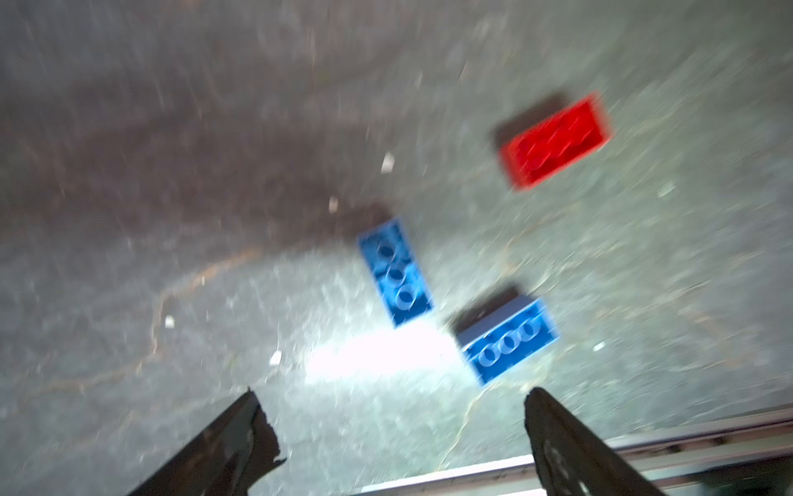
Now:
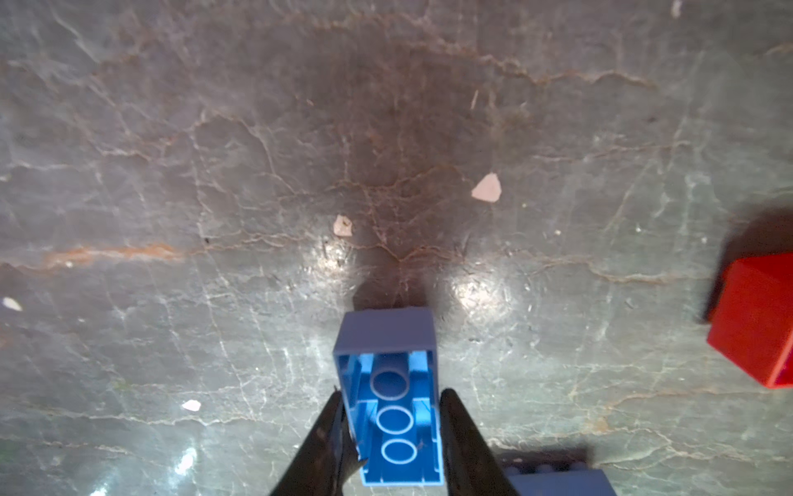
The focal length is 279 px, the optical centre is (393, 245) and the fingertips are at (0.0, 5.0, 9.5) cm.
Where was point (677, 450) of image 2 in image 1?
[560, 265]
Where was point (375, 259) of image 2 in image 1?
[352, 215]
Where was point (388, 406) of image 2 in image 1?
[389, 267]
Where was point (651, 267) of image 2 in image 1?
[472, 169]
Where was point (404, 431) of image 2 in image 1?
[402, 282]
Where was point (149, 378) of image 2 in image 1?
[248, 346]
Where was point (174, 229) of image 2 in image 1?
[256, 236]
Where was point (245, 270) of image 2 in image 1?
[293, 245]
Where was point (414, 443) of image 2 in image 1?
[410, 289]
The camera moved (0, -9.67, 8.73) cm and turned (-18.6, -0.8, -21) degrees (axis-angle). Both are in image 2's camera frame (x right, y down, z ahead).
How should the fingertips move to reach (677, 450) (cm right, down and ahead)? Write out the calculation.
Same point in image 1: (560, 265)
Lens distortion: small
Without the rotation = (560, 265) rotated by (18.6, 0.8, 21) degrees = (562, 235)
Disparity in y = 235 - 450 = -215 px
Pixels from centre = 235 - 245 = -10 px
Depth = (focal length · move down - pixels from centre · move ahead) / disparity = (279 · (-9.67) - (-10) · 8.73) / (-215) = (-2697.93 - (-87.3)) / (-215) = -2610.63 / (-215) = 12.1 cm
Right of the camera ≈ 12.3 cm
Down from the camera ≈ 8.3 cm
Offset = (right, down, depth) - fingertips = (12.3, 8.3, 12.1) - (0.0, 5.0, 9.5) = (12.3, 3.3, 2.6) cm
Between the fingers? no
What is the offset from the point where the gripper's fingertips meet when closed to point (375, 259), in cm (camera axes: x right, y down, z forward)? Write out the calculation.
Same point in image 1: (352, 215)
Lens distortion: small
Without the rotation = (352, 215) rotated by (18.6, 0.8, 21) degrees = (384, 105)
Disparity in y = 105 - 259 = -154 px
Pixels from centre = 105 - 245 = -140 px
Depth = (focal length · move down - pixels from centre · move ahead) / disparity = (279 · (-9.67) - (-140) · 8.73) / (-154) = (-2697.93 - (-1222.2)) / (-154) = -1475.73 / (-154) = 9.6 cm
Right of the camera = (x - centre x) · depth / focal length = (375 - 393) · 9.6 / 279 = -0.6 cm
Down from the camera = (y - centre y) · depth / focal length = (259 - 245) · 9.6 / 279 = 0.5 cm
Offset = (right, down, depth) - fingertips = (-0.6, 0.5, 9.6) - (0.0, 5.0, 9.5) = (-0.6, -4.5, 0.1) cm
Between the fingers? no
